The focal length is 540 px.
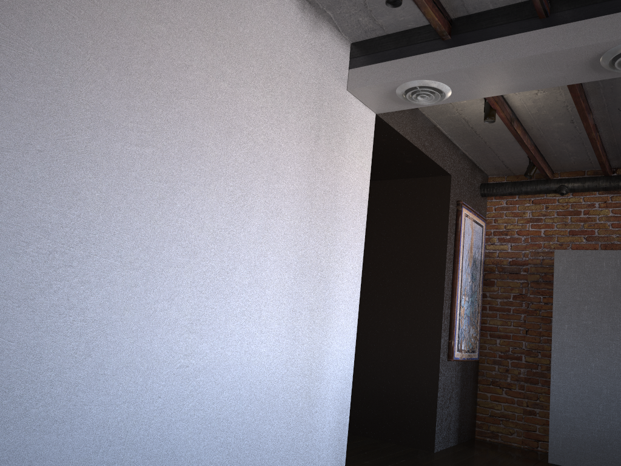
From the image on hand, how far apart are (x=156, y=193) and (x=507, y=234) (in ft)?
14.4

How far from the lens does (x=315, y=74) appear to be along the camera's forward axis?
3071mm

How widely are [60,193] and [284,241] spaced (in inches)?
49.0

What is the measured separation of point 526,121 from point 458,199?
1.01 meters

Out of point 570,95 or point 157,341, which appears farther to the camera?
point 570,95

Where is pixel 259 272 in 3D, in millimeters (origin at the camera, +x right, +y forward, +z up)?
(-253, 2652, -179)

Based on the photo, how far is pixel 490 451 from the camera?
4.80m

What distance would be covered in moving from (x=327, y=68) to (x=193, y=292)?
163cm

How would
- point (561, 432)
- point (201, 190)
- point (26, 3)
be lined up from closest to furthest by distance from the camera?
point (26, 3) < point (201, 190) < point (561, 432)

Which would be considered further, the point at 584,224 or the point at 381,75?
the point at 584,224

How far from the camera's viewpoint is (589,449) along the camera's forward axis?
425 centimetres

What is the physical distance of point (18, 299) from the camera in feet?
5.54

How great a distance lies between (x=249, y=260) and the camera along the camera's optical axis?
2.59 metres

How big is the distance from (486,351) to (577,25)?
3.67 meters

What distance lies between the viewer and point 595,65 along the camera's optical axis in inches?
109

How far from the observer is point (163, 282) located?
216 cm

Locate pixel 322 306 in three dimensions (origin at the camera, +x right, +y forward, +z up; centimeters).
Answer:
(7, 312, -40)

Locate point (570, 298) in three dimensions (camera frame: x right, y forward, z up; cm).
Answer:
(219, 453, -52)

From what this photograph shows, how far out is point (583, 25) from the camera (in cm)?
263

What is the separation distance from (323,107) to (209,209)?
1.12 meters

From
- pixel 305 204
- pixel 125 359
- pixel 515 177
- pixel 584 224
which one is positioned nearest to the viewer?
pixel 125 359

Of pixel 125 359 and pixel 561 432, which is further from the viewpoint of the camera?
pixel 561 432

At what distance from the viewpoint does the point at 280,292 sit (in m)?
2.79
